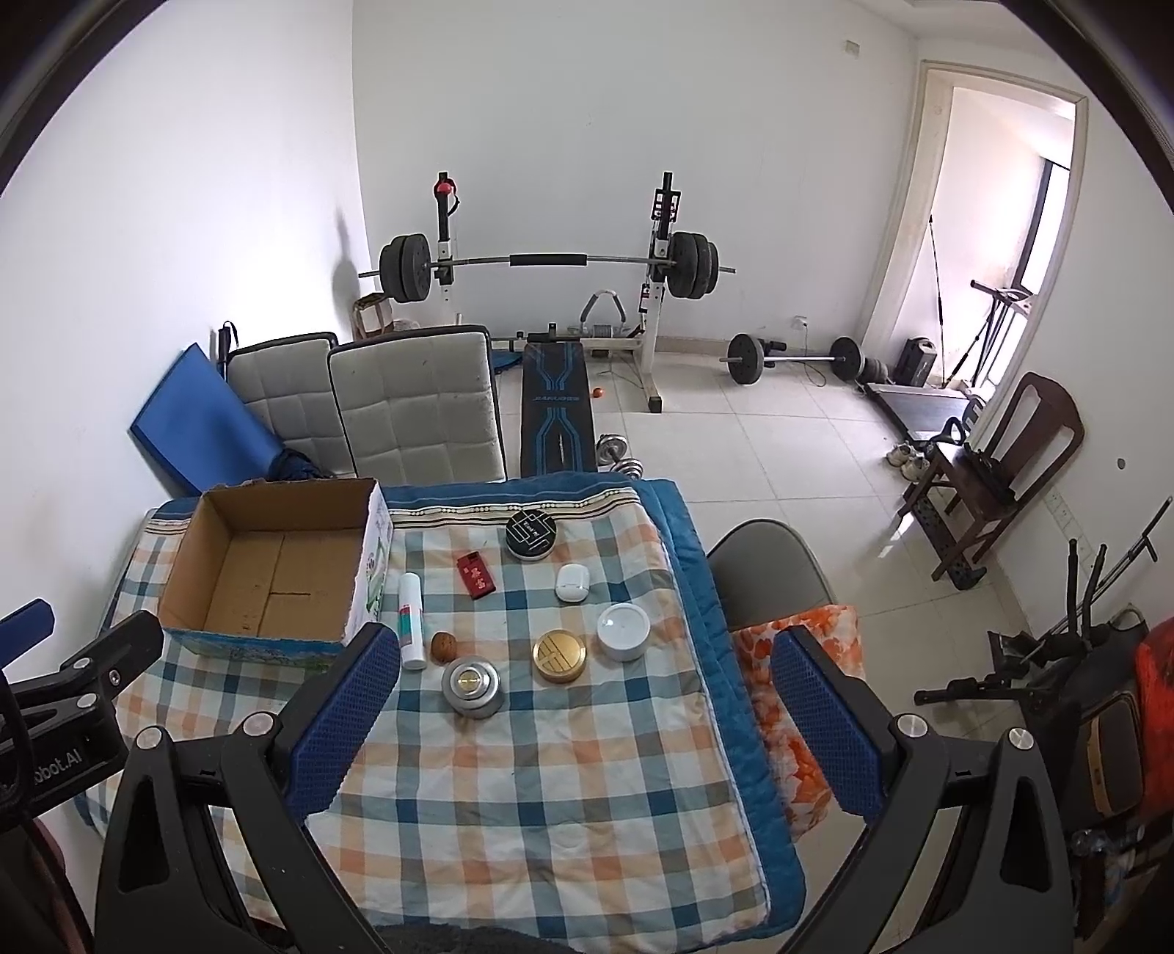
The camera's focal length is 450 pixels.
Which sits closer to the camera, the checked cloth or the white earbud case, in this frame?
It looks like the checked cloth is nearer.

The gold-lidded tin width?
2.6 inches, roughly.

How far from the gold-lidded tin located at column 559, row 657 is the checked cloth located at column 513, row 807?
Somewhere around 7.6 inches.

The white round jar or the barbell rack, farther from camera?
That's the barbell rack.

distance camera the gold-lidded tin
20.6 inches, roughly.

